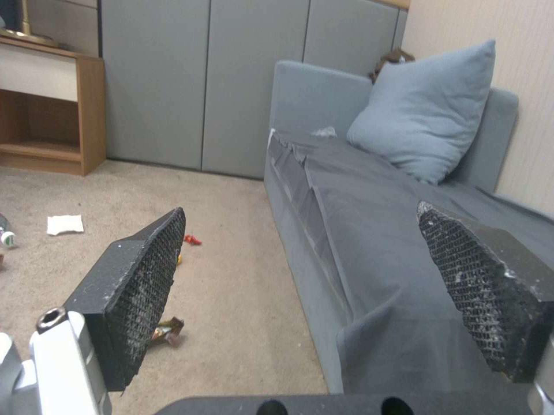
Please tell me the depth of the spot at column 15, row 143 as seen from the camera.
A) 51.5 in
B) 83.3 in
A)
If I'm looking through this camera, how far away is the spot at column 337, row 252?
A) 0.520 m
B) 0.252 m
A)
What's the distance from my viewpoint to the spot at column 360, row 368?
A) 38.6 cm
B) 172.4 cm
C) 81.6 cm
A)
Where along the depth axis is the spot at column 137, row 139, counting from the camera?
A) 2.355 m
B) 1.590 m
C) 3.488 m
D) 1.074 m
B)
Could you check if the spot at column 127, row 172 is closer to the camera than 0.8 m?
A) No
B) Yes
A)
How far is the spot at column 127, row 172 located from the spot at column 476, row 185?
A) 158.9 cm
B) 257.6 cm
A)
